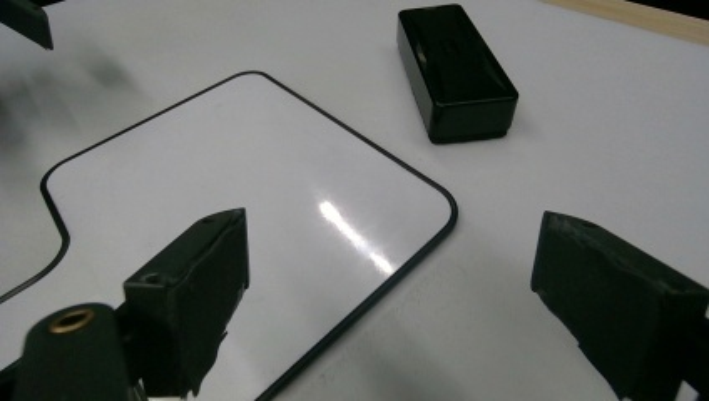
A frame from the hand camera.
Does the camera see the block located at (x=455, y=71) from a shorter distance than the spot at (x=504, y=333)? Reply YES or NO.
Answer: NO
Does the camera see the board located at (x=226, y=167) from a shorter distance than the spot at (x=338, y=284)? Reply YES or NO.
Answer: NO
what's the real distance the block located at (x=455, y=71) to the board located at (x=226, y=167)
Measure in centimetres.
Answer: About 14.9 cm apart.
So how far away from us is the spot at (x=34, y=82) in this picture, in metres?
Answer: It's about 0.309 m away.
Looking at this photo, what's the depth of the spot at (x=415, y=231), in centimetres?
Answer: It's roughly 17.7 cm from the lens.
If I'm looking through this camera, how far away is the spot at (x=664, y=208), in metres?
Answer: 0.179 m, roughly.
